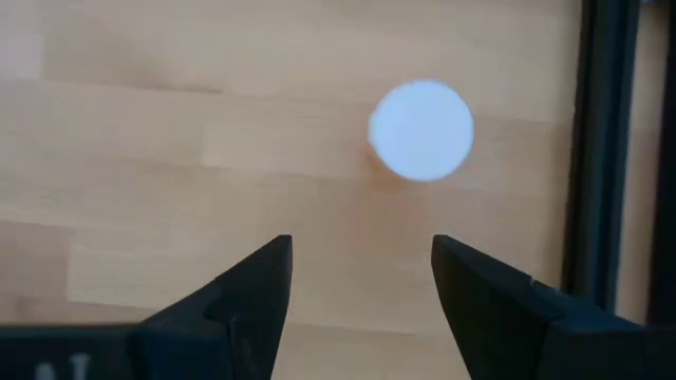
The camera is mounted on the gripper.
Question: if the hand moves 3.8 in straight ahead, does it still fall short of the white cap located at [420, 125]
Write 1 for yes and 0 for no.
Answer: 0

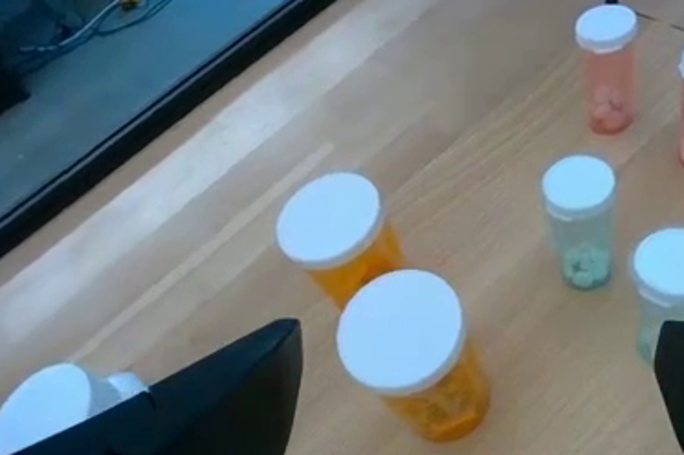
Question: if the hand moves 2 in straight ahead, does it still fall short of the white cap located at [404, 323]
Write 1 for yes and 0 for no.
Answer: 1

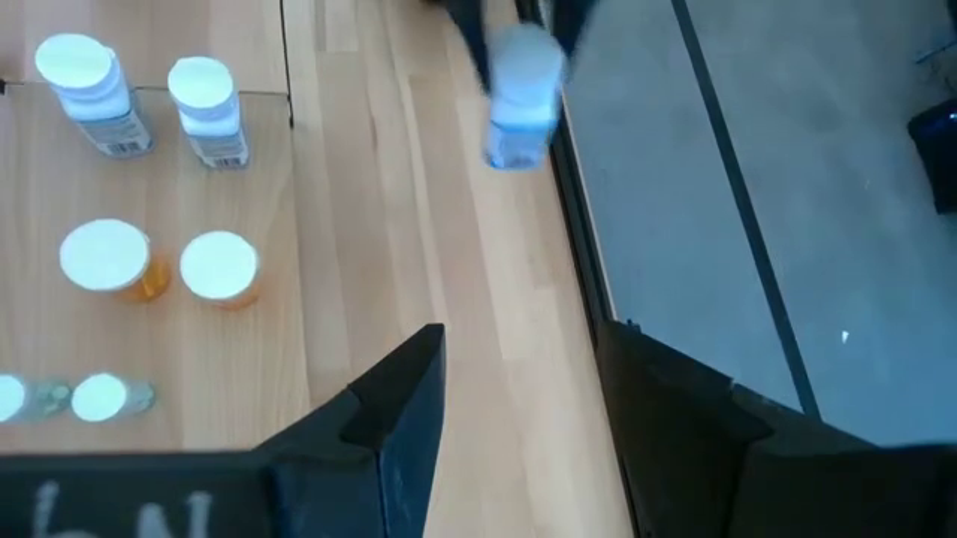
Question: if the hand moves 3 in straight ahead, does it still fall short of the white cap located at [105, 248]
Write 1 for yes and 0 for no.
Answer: 1

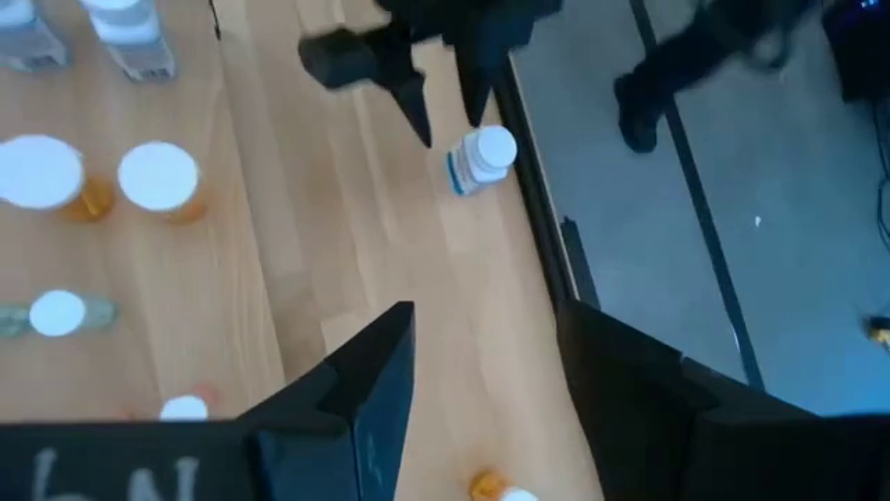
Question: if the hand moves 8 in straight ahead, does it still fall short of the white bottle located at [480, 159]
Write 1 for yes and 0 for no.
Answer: 1

